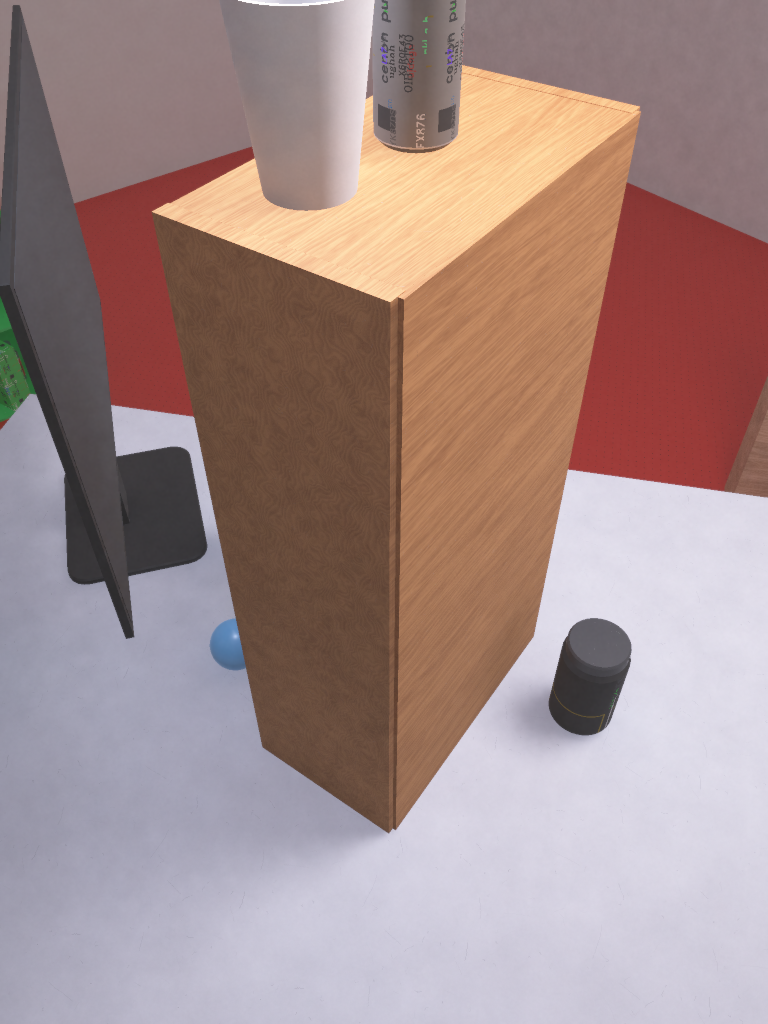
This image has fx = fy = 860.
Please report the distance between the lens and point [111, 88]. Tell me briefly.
Its depth is about 346.0 cm.
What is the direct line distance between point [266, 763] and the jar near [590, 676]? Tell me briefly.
Approximately 33.8 cm.
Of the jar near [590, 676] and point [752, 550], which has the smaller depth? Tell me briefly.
Looks like the jar near [590, 676].
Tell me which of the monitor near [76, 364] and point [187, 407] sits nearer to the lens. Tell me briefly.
The monitor near [76, 364] is closest.
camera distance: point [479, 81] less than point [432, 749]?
yep
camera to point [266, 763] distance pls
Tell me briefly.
87.9 cm.
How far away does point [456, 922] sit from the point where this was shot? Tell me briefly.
It's about 77.0 cm away.
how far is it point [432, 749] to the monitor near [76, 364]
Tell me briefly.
Just about 49.5 cm.
